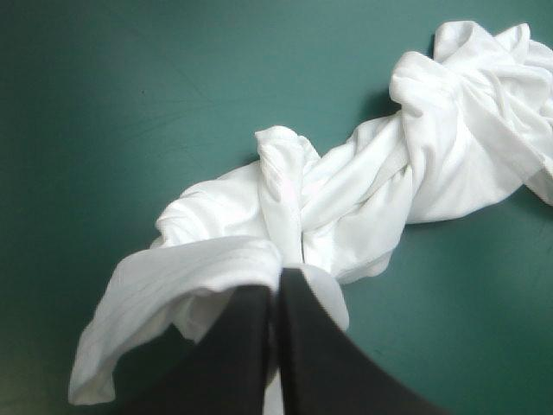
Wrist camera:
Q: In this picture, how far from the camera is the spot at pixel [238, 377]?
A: 0.068m
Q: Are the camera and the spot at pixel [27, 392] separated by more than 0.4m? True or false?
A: false
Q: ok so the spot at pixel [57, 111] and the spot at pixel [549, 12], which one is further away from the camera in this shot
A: the spot at pixel [549, 12]
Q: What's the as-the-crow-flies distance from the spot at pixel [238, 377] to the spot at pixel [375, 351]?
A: 0.276m
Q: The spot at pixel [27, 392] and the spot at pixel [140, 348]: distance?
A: 0.069m
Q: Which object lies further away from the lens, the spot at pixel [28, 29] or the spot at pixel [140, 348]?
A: the spot at pixel [28, 29]
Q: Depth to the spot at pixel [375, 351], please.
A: 0.315m
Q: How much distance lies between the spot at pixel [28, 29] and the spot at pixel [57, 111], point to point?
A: 0.073m
